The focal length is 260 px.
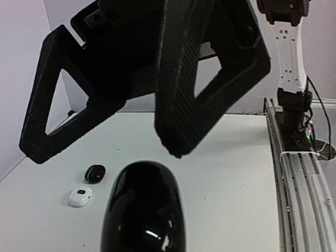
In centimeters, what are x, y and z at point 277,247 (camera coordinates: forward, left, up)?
(37.6, -18.8, -20.0)

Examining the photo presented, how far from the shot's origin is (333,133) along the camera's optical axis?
25.00 inches

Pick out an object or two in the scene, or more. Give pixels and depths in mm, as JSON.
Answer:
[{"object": "small white rounded case", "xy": [80, 196], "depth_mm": 515}, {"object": "small black rounded case", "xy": [95, 174], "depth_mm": 583}, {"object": "glossy black egg-shaped charging case", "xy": [139, 238], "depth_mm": 67}]

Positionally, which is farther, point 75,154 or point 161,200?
point 75,154

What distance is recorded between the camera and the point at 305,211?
0.426 meters

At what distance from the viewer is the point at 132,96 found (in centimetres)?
16.9

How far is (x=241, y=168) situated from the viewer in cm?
57.6

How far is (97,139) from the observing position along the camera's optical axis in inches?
30.05

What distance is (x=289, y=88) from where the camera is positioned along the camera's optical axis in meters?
0.561

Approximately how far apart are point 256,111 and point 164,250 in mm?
856

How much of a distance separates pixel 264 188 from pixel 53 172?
52.2 cm

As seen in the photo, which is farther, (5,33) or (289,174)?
(5,33)

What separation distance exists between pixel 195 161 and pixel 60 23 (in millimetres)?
680

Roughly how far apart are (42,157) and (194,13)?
0.094 meters

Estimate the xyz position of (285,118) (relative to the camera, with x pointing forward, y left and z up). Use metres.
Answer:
(0.639, -0.310, 0.023)

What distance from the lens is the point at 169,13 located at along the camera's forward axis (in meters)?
0.079

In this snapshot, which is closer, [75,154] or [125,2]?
[125,2]

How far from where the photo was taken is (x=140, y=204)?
76 mm
